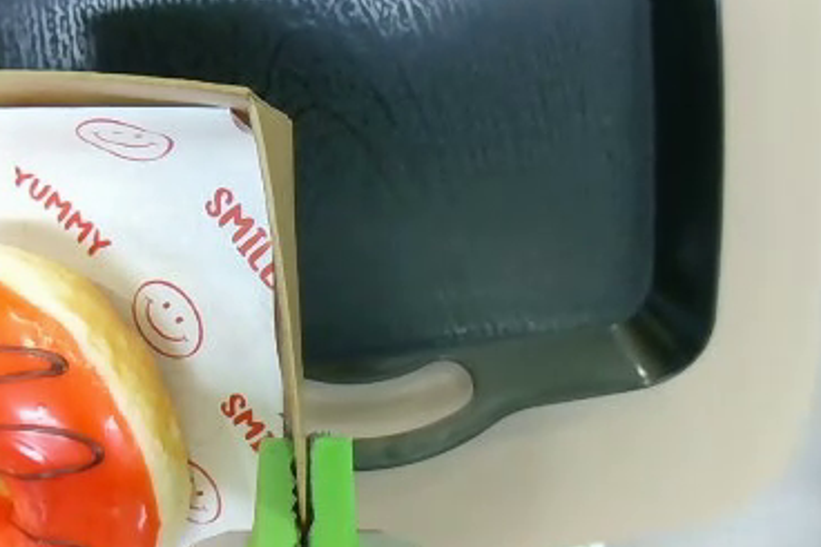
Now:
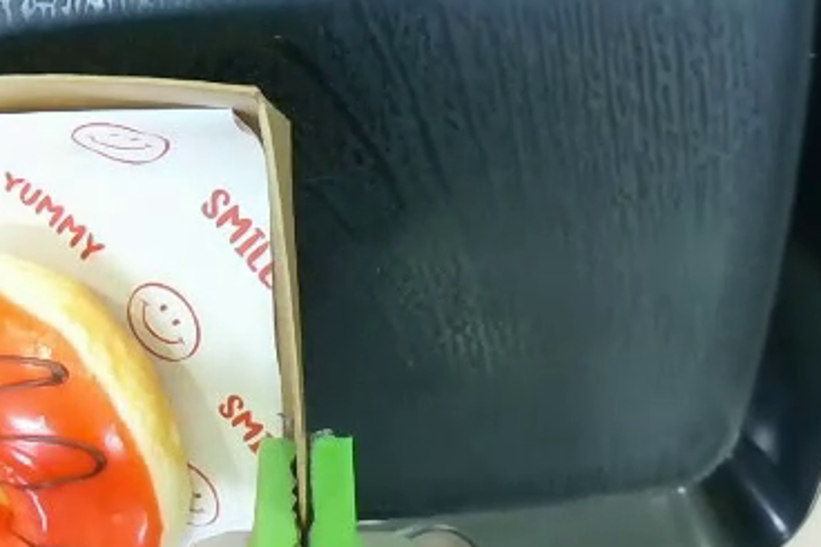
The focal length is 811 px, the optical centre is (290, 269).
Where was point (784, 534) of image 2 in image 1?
[693, 347]
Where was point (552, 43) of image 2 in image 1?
[471, 14]
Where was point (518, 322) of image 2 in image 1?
[474, 196]
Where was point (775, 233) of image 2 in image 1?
[643, 127]
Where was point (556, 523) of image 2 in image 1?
[523, 351]
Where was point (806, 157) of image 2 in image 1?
[654, 73]
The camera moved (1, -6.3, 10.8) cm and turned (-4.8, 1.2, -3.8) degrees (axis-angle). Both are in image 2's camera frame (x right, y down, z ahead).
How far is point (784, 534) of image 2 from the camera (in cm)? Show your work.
Match in image 1: (693, 347)
Lens distortion: too large to triangulate
Depth by eye: about 20.4 cm
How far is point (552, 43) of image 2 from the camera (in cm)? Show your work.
Match in image 1: (471, 14)
Lens distortion: too large to triangulate
Depth by eye: about 16.9 cm
